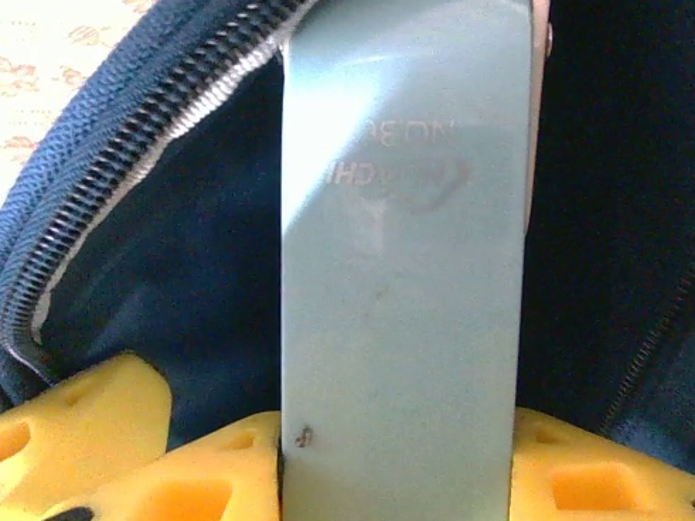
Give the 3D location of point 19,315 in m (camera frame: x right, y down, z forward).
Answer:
(-0.053, 0.009, 0.093)

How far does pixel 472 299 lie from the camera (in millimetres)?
70

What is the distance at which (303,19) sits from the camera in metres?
0.070

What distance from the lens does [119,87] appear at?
0.233 feet

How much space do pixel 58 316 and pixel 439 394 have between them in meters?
0.070

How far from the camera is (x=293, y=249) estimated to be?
0.237ft

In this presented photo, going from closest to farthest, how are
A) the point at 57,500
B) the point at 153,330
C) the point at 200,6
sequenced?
the point at 200,6
the point at 57,500
the point at 153,330

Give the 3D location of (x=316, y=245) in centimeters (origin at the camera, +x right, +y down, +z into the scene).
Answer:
(-0.4, -0.2, 7.2)

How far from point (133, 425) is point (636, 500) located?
0.091 meters

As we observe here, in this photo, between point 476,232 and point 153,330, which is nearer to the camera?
point 476,232

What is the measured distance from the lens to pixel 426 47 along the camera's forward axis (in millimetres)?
67

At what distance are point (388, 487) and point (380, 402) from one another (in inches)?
0.44

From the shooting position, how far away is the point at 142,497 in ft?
0.223

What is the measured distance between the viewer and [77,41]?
1.907ft

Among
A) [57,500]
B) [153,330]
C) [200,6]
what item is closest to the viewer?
[200,6]

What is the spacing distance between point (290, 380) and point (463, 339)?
0.076 ft

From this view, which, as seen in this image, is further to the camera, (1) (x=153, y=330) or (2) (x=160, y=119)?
(1) (x=153, y=330)

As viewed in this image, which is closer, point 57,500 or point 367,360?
point 367,360

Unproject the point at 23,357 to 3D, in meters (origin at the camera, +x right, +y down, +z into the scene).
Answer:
(-0.058, 0.017, 0.104)

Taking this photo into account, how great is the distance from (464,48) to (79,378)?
0.095 meters

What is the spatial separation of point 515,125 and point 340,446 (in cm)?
4.7

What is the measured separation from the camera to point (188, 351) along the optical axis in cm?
12.5

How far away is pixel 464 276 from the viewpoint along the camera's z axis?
69 millimetres
